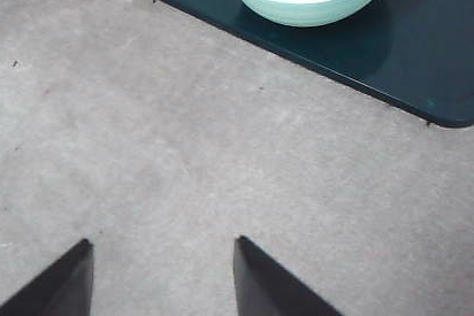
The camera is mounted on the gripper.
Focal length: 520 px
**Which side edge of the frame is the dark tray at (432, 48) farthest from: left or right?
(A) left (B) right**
A

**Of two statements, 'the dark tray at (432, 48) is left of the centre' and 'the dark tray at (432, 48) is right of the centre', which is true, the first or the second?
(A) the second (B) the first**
A

